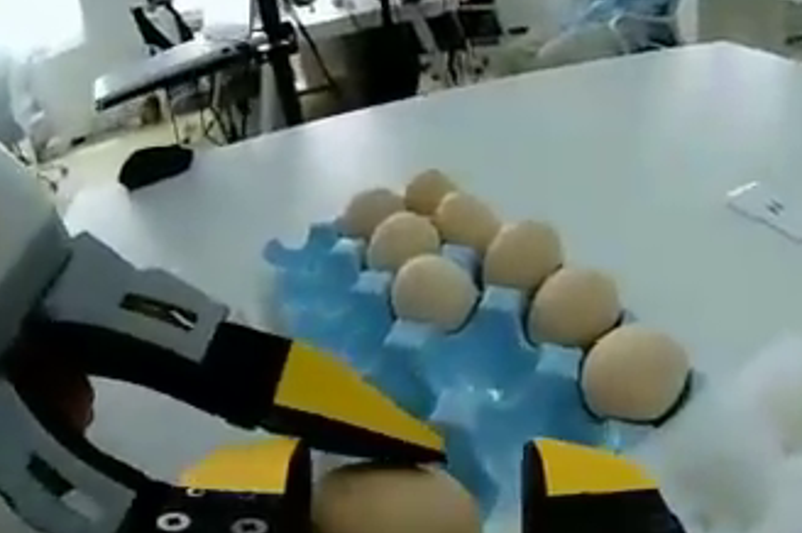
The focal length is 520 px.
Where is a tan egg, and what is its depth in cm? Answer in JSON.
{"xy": [529, 253], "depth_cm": 25.3}
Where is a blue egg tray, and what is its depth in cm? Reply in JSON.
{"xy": [495, 392], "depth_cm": 20.2}
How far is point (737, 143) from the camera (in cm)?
45.4
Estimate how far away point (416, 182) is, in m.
0.34
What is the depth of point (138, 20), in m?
2.03
